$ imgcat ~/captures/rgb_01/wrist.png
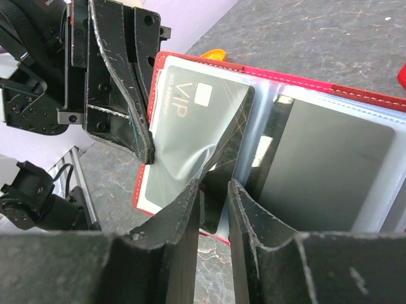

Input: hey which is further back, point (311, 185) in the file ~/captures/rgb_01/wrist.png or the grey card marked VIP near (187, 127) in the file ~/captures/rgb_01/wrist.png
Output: When point (311, 185) in the file ~/captures/rgb_01/wrist.png and the grey card marked VIP near (187, 127) in the file ~/captures/rgb_01/wrist.png are compared by camera distance, the farther is the grey card marked VIP near (187, 127) in the file ~/captures/rgb_01/wrist.png.
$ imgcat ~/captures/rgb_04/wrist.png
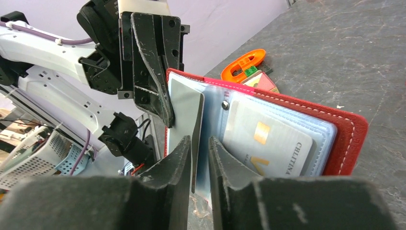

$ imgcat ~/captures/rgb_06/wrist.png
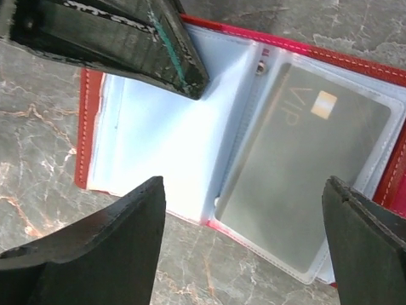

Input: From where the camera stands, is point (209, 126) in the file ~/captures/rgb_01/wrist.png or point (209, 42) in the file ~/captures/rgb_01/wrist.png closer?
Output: Of the two, point (209, 126) in the file ~/captures/rgb_01/wrist.png and point (209, 42) in the file ~/captures/rgb_01/wrist.png, the one nearest the camera is point (209, 126) in the file ~/captures/rgb_01/wrist.png.
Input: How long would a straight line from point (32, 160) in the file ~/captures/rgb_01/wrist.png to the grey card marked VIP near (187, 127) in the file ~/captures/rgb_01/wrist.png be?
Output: From point (32, 160) in the file ~/captures/rgb_01/wrist.png to the grey card marked VIP near (187, 127) in the file ~/captures/rgb_01/wrist.png it is 751 mm.
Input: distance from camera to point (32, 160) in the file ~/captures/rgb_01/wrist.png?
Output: The depth of point (32, 160) in the file ~/captures/rgb_01/wrist.png is 755 mm.
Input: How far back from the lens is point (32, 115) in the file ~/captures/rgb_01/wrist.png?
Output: Point (32, 115) in the file ~/captures/rgb_01/wrist.png lies at roughly 301 mm from the camera.
